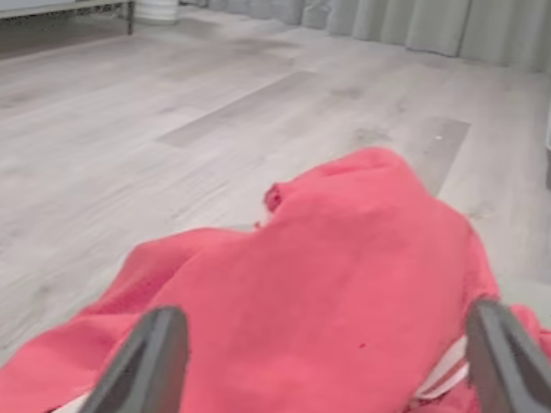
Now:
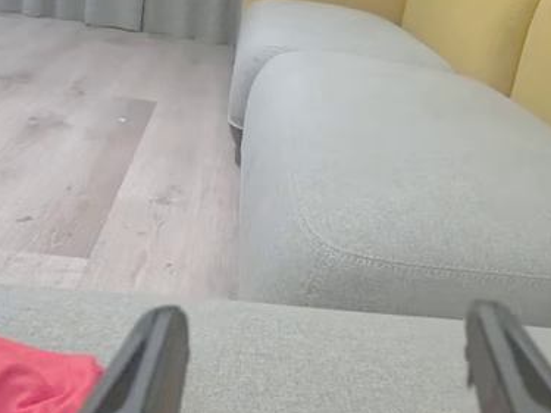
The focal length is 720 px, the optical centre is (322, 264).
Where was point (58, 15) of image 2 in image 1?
[383, 39]
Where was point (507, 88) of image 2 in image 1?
out of view
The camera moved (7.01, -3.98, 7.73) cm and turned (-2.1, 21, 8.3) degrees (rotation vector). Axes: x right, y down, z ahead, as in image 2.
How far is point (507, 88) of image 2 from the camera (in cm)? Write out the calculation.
In image 1: out of view, so can't triangulate
Depth: about 175.4 cm
